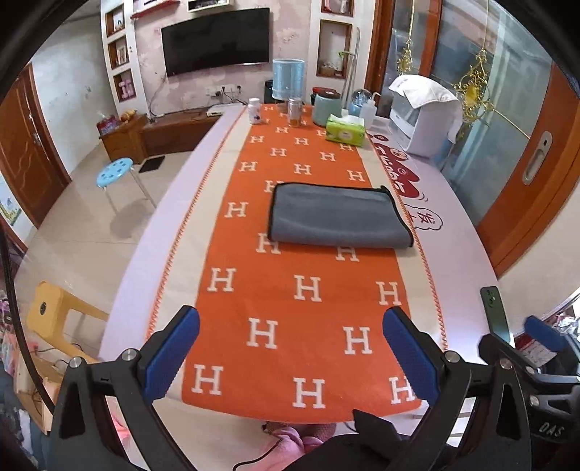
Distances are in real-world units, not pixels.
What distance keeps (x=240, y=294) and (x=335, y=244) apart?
7.80 inches

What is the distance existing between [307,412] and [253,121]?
2.975ft

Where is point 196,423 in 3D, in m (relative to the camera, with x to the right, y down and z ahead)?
(-0.140, 0.270, 0.236)

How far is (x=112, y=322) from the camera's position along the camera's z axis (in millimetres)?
305

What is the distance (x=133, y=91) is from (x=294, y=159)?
100.25 inches

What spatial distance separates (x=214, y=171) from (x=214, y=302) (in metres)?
0.384

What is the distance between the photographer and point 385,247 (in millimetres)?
426

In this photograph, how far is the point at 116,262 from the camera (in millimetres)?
1232

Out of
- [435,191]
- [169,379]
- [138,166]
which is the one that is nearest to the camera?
[169,379]

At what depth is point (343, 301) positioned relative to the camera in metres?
0.360

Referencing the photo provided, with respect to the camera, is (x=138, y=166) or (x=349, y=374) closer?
(x=349, y=374)

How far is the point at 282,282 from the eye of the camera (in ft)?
1.247

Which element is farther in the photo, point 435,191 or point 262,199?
point 435,191

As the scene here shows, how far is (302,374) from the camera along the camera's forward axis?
0.287 m

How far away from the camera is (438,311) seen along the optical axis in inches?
13.55

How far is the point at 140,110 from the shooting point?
1.808 meters

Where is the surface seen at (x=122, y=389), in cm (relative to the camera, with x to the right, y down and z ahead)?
(-5.4, 4.6, 4.5)
